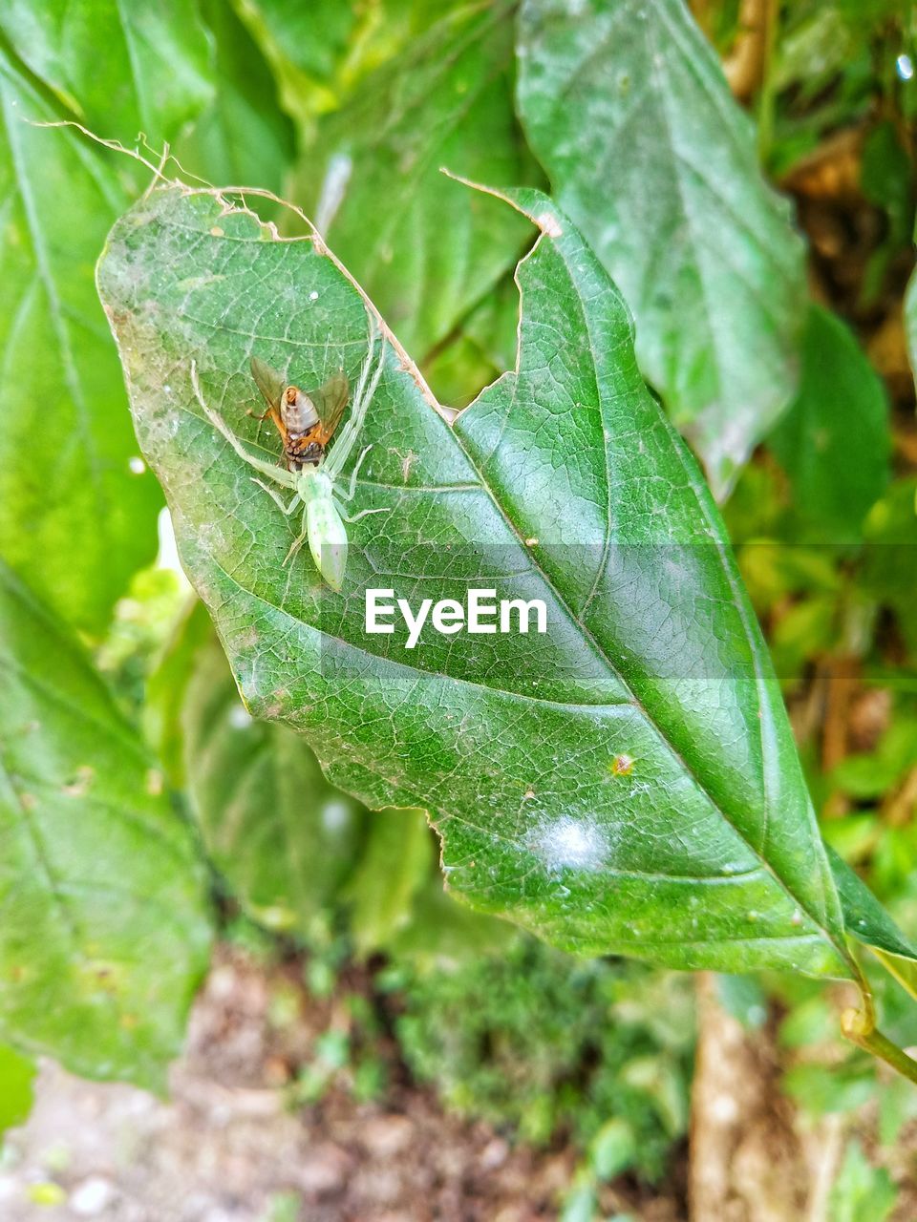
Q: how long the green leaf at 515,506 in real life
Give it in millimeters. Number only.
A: 82
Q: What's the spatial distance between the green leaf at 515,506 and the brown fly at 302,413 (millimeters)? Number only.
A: 19
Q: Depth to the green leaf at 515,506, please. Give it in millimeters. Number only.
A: 106
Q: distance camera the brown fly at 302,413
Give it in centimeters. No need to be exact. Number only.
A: 11
